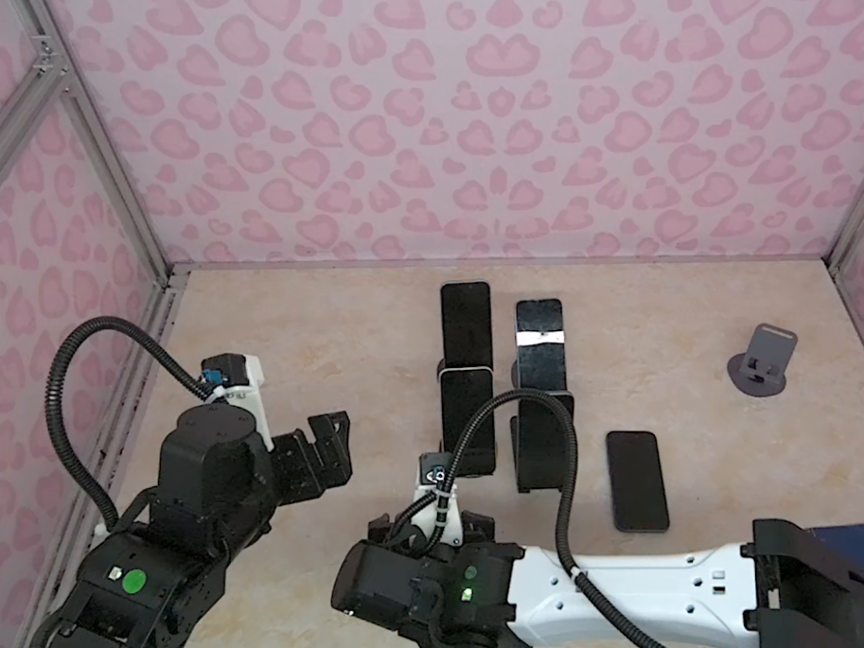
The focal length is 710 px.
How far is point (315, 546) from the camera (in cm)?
91.1
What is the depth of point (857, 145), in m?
1.090
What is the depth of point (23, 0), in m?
0.866
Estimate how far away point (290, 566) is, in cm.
89.4
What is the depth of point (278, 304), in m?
1.193
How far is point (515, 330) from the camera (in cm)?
102.2
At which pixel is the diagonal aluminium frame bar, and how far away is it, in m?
(41, 81), 0.892 m
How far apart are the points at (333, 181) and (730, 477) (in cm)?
74.0
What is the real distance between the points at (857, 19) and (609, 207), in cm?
42.4
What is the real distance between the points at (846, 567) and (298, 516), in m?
0.664
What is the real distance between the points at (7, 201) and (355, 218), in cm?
49.6
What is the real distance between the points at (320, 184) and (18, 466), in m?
0.576
